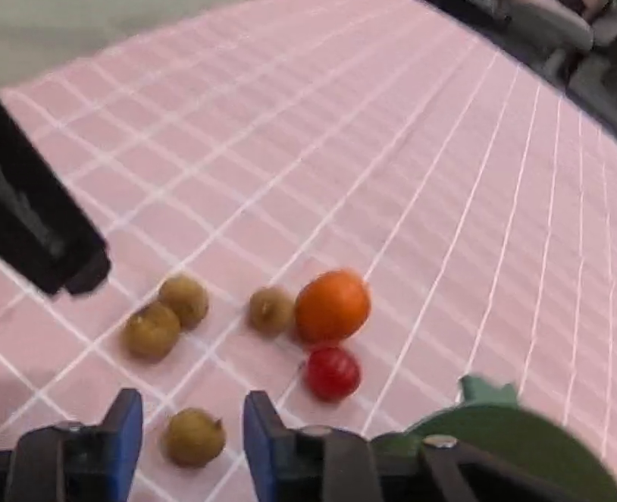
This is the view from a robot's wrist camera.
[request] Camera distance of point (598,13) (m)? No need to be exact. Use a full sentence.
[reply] The camera sees point (598,13) at a depth of 1.94 metres.
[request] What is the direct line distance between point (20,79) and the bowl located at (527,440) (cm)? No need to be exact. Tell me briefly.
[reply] Straight-line distance, point (20,79) to the bowl located at (527,440): 44 centimetres.
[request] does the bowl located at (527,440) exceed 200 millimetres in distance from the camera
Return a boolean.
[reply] true
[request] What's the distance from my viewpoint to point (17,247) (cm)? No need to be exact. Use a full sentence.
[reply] From where the picture was taken, point (17,247) is about 11 centimetres away.
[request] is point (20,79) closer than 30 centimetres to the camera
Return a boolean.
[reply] false
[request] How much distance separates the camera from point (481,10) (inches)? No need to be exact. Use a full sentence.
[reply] Point (481,10) appears at a camera distance of 97 inches.
